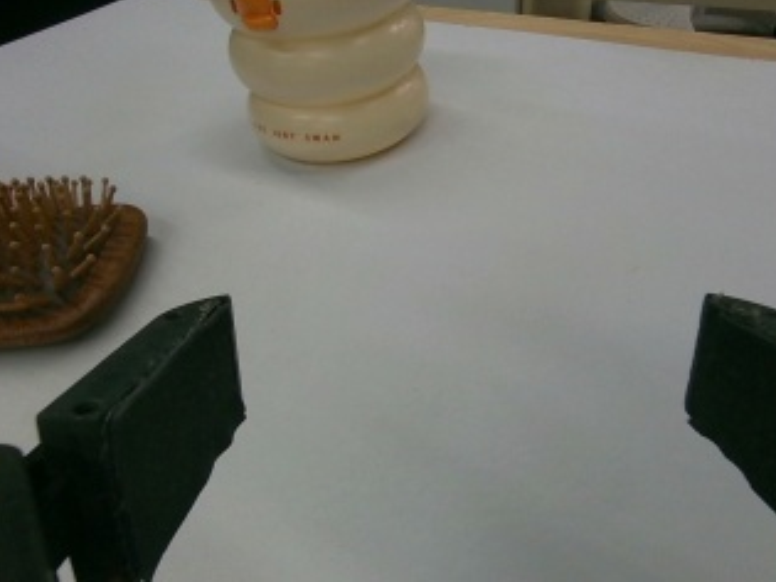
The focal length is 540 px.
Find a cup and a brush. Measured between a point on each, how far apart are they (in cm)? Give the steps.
Cup: at (328, 75), depth ≈ 25.1 cm
Brush: at (8, 270), depth ≈ 20.4 cm
Difference across the image ≈ 14.8 cm
Depth difference = 25.1 − 20.4 = 4.7 cm
Total distance = √(difference across the image² + depth difference²) = √(14.8² + 4.7²) = 15.5 cm
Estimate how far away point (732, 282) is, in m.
0.20
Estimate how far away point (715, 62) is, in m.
0.34
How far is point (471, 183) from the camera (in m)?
0.27
